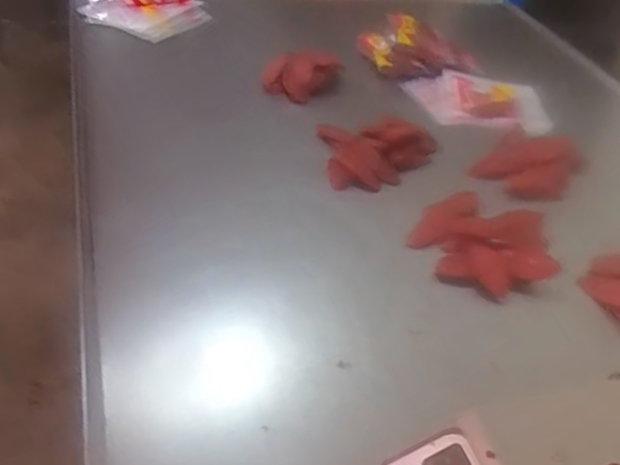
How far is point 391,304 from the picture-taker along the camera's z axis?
74.8cm

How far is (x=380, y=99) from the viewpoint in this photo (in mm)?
1116

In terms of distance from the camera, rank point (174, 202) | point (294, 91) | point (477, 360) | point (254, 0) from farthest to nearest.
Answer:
point (254, 0), point (294, 91), point (174, 202), point (477, 360)

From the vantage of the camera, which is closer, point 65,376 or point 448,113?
point 448,113

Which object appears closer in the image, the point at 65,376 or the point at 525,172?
the point at 525,172

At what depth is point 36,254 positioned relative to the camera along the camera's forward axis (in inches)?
67.64

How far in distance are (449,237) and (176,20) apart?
2.680ft

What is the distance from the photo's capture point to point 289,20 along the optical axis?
1.442 meters

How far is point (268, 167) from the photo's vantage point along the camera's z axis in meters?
0.926

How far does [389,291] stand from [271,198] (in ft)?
0.760

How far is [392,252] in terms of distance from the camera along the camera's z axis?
811 millimetres

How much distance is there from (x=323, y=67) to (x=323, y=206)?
1.123 ft

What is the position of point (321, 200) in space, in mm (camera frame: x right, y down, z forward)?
(17, -47, 884)

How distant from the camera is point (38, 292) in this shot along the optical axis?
1.714 metres

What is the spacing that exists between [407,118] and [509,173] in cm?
21.4

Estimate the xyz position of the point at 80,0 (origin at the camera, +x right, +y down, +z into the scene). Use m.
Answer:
(-0.508, -0.513, 1.373)

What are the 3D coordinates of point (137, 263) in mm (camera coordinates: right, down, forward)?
(-219, 40, 772)

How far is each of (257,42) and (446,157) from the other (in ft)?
1.913

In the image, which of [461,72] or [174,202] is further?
[461,72]

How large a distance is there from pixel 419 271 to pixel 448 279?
0.038 m

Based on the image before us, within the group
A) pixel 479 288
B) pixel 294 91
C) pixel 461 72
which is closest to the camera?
pixel 479 288

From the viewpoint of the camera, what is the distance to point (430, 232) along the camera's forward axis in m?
0.831

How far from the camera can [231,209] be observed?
2.807 ft
